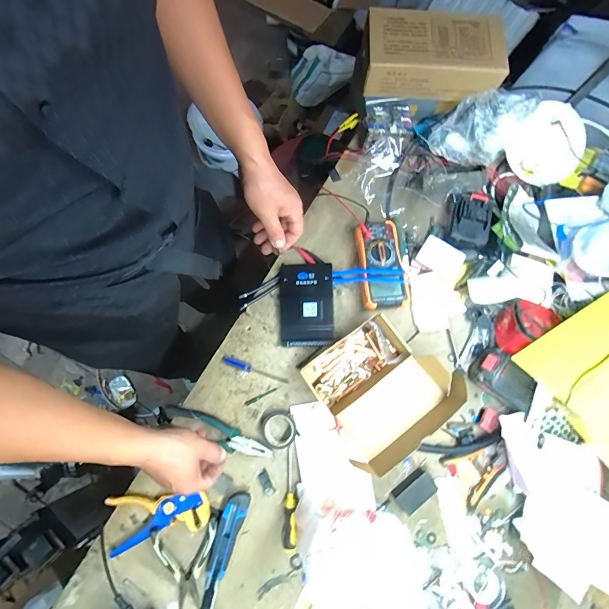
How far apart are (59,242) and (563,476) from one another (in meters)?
0.802

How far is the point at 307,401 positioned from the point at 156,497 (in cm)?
30.2

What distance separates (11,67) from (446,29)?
74.5cm

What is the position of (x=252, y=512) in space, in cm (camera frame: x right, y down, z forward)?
(-8.9, 35.9, 59.8)

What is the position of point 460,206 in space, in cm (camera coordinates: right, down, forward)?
(30.8, -19.2, 68.1)

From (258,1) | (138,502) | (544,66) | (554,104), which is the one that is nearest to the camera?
(138,502)

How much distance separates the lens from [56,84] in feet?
0.731

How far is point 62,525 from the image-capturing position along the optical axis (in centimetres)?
92.7

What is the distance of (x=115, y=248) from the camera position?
323 mm

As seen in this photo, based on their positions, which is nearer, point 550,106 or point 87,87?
point 87,87

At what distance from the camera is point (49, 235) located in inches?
11.18

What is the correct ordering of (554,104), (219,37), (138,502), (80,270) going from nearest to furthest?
1. (80,270)
2. (219,37)
3. (138,502)
4. (554,104)

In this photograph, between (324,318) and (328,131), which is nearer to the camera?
(324,318)

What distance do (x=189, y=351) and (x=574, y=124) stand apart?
1252 millimetres

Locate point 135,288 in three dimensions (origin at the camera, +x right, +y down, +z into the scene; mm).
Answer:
(-210, -19, 430)

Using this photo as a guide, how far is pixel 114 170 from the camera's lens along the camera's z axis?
0.276m

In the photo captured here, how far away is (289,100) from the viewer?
1.516m

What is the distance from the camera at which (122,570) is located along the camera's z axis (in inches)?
22.36

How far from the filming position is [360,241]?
0.679 meters

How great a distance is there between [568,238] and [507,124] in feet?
0.819

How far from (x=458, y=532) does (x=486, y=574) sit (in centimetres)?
7.3

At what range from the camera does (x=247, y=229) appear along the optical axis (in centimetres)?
140.1

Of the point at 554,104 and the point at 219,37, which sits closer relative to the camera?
the point at 219,37
